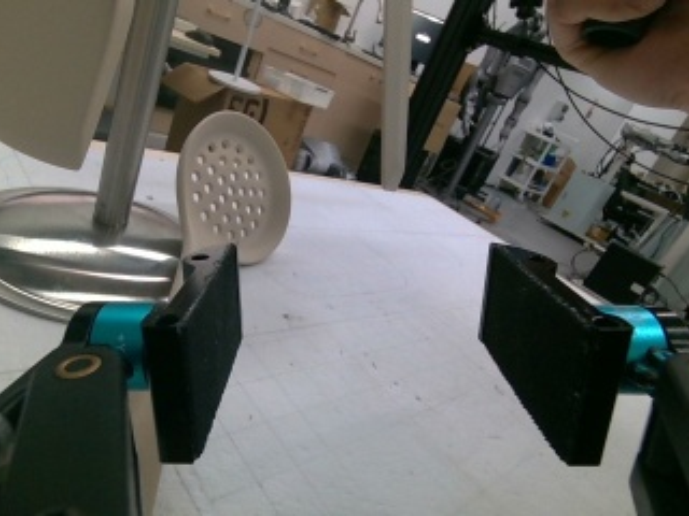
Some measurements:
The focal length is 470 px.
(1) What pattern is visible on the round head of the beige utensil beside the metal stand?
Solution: The round head has a pattern of many small holes.
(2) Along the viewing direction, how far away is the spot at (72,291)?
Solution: 21.6 cm.
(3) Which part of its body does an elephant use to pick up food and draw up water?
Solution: An elephant uses its trunk to pick up food and draw up water.
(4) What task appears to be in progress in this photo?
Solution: Handling kitchen utensils with a gripper.
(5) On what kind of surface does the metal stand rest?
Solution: The metal stand rests on a white tabletop with faint lines and marks.
